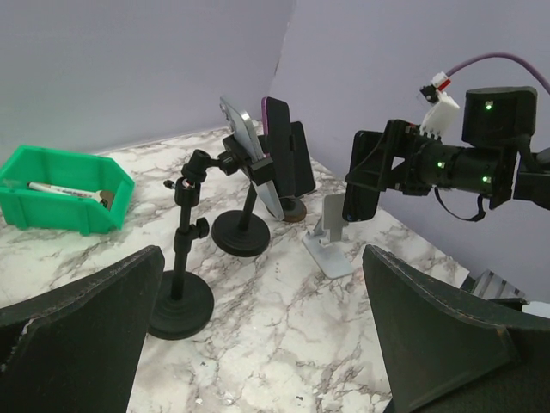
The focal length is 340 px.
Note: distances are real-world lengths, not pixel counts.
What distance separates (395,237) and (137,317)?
2.408ft

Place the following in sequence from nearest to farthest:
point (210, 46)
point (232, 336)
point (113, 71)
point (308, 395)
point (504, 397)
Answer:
point (504, 397) < point (308, 395) < point (232, 336) < point (113, 71) < point (210, 46)

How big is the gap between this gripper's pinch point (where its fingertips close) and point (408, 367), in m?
0.07

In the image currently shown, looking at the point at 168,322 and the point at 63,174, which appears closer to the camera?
the point at 168,322

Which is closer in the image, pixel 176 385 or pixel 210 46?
pixel 176 385

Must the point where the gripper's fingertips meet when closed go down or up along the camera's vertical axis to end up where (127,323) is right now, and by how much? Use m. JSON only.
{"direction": "down", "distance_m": 0.020}

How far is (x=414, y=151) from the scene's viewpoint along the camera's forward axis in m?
0.45

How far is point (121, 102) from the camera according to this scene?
696mm

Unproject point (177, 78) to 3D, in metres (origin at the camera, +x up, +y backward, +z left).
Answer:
(0.298, -0.757, 0.227)

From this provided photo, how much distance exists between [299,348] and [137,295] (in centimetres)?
42.6

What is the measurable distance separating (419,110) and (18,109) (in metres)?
0.79

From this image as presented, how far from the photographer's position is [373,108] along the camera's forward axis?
0.82 metres

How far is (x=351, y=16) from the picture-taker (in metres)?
0.79

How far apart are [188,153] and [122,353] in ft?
2.40

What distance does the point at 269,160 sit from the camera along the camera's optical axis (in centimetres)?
33.9

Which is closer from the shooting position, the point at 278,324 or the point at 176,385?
the point at 176,385

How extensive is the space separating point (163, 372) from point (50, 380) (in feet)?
1.31

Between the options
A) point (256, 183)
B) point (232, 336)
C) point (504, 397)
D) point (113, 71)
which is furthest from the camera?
point (113, 71)

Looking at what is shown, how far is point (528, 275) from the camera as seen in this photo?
28.28 inches

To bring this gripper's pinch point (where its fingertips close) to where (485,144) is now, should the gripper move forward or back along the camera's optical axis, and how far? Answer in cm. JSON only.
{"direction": "forward", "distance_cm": 23.5}

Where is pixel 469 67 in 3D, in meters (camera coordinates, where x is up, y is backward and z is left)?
(0.285, -0.664, -0.382)

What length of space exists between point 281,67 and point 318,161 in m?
0.29

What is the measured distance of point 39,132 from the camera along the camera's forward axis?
0.61 meters

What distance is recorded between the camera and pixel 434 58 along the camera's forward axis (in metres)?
0.70

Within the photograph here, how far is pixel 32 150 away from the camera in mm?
548

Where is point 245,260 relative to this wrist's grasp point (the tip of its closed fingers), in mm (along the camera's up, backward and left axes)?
(-69, -453, 51)

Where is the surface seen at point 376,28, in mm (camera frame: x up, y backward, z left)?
(412, -757, -224)
